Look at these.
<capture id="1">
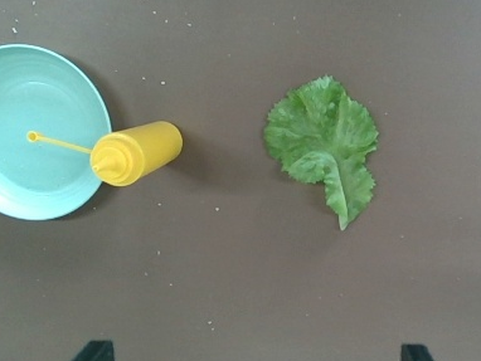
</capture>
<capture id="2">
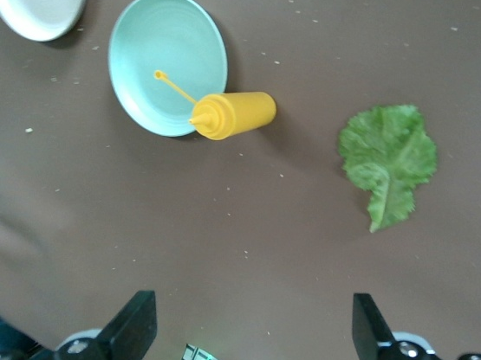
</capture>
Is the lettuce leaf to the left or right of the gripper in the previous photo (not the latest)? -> Right
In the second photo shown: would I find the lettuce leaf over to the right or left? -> Right
